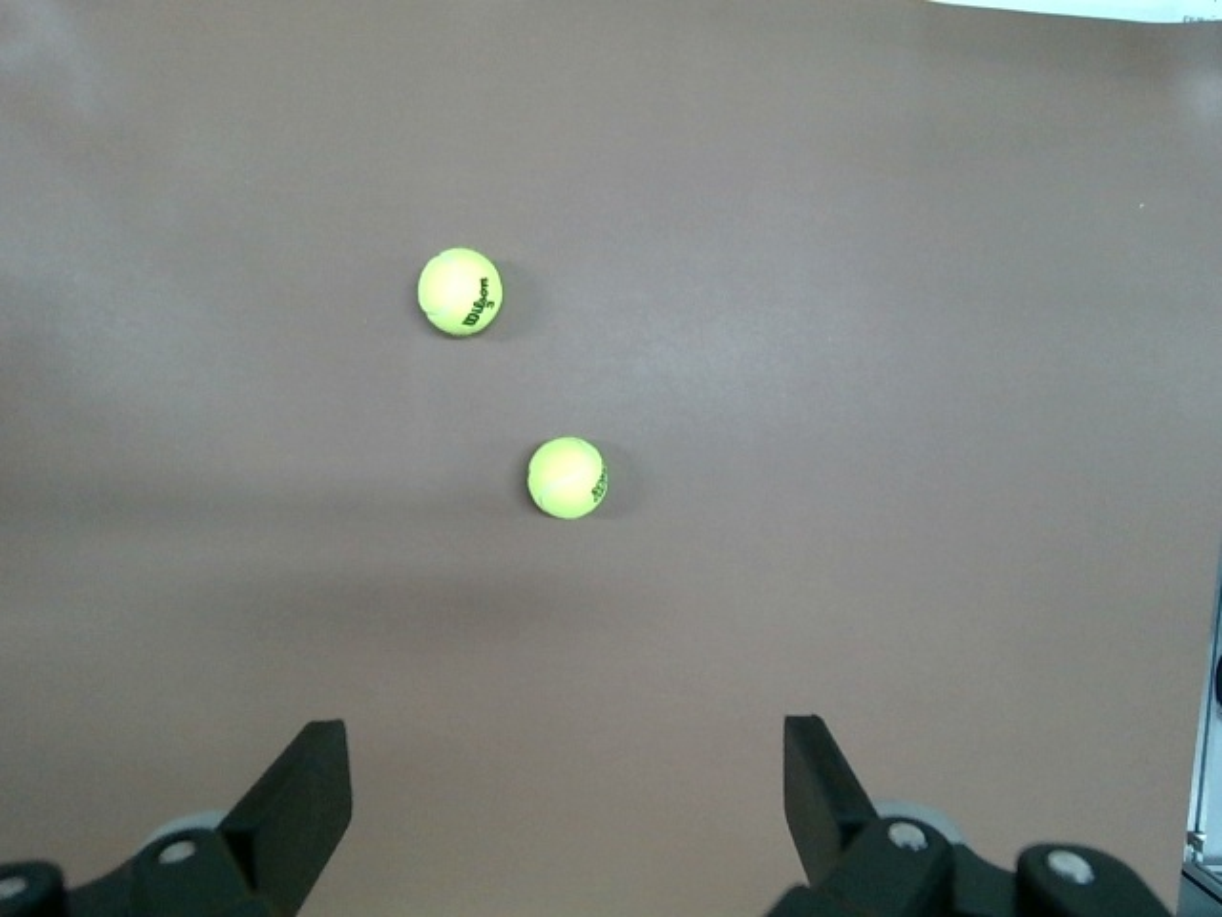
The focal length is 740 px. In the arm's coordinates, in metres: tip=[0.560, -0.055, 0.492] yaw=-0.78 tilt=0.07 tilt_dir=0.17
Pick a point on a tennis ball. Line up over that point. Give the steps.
Tennis ball: at (566, 478)
Where the gripper would land: (576, 501)
Gap right in the picture ≈ -0.008 m
Gap up in the picture ≈ 0.020 m
Picture right, in the arm's axes = (cos(yaw), sin(yaw)) = (cos(-0.78), sin(-0.78)) = (0.711, -0.703)
Picture up, in the arm's axes = (-sin(yaw), cos(yaw)) = (0.703, 0.711)
Move = gap right × picture right + gap up × picture up = -0.008 × (0.711, -0.703) + 0.020 × (0.703, 0.711) = (0.008, 0.020) m
New position = tip + move = (0.560, -0.055) + (0.008, 0.020) = (0.568, -0.035) m
Distance to move = √(0.008² + 0.020²) = 0.022 m
Lined up before the move (within 0.02 m)? 0.022 ≥ 0.02, so no
